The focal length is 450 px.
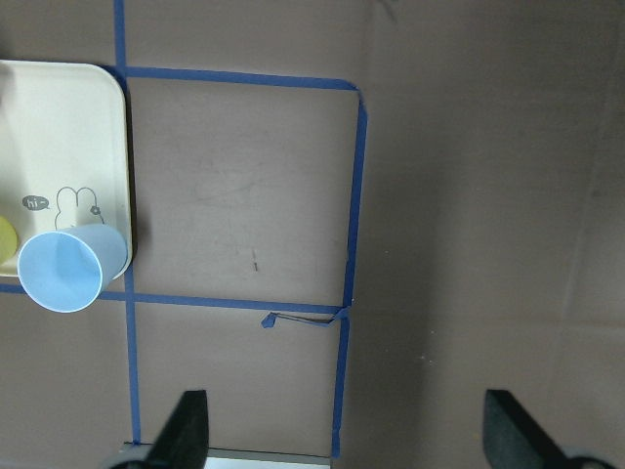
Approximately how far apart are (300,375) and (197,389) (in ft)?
0.40

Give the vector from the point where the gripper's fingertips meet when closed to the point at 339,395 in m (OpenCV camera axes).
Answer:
(0.016, 0.126, 0.364)

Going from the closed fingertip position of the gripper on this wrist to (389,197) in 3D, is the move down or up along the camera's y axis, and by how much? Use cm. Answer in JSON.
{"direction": "up", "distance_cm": 9.7}

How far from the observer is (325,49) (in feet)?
1.43

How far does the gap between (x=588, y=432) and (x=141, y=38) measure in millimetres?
653

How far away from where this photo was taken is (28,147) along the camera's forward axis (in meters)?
0.46

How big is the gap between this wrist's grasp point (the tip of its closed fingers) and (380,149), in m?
0.33

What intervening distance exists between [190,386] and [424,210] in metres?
0.33

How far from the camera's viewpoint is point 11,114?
45.4 cm

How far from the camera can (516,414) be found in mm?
126

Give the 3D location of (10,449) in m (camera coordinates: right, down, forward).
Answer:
(-0.373, 0.261, 0.551)

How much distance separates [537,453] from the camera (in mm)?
111

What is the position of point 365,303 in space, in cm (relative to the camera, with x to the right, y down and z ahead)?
(5.6, 7.3, 49.7)

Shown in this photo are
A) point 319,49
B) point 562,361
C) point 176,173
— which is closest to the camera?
point 319,49

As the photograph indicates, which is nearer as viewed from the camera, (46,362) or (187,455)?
(187,455)

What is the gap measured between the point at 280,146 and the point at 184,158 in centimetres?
10.0

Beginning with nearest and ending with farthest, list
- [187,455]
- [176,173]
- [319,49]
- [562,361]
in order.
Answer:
[187,455] → [319,49] → [176,173] → [562,361]

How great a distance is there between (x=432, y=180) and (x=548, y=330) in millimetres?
216

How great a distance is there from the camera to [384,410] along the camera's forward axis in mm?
529

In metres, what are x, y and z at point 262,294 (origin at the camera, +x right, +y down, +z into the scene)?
(-0.058, 0.064, 0.497)

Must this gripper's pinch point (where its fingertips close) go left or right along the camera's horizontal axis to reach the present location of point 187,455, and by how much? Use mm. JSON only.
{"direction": "left", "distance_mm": 47}

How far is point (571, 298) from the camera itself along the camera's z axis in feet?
1.61

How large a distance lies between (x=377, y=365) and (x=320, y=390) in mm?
72

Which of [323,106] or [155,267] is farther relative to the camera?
[155,267]

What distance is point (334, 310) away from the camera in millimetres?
500

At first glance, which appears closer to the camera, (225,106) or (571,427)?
(225,106)

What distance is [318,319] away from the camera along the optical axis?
503 millimetres
